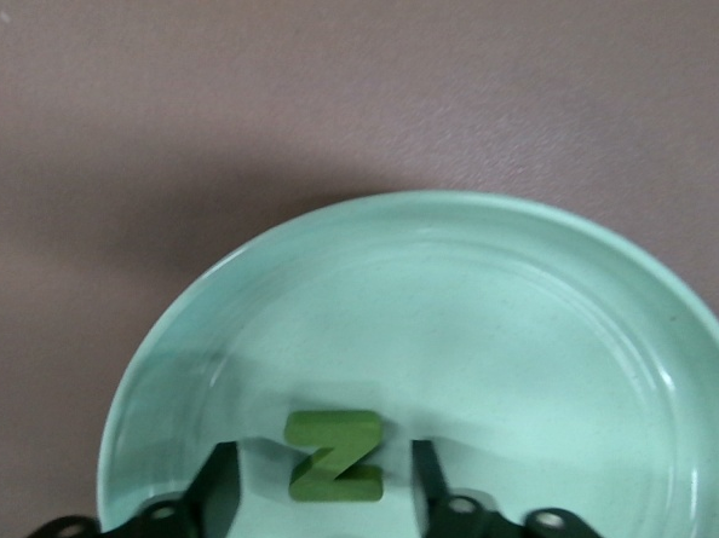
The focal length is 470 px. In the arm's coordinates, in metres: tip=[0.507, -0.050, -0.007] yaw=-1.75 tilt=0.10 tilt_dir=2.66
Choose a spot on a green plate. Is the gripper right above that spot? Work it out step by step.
Green plate: at (523, 302)
Where the gripper would land: (324, 462)
Gap right in the picture ≈ 0.064 m
Gap up in the picture ≈ 0.058 m
Picture right, in the arm's axes = (cos(yaw), sin(yaw)) = (cos(-1.75), sin(-1.75)) = (-0.178, -0.984)
Picture up, in the arm's axes = (-sin(yaw), cos(yaw)) = (0.984, -0.178)
Move = gap right · picture right + gap up · picture up = 0.064 · (-0.178, -0.984) + 0.058 · (0.984, -0.178) = (0.046, -0.073) m
Target = tip + move = (0.507, -0.050) + (0.046, -0.073) = (0.553, -0.123) m
Length of the move = √(0.046² + (-0.073)²) = 0.086 m
Lined up (within 0.02 m)? 0.086 ≥ 0.02, so no
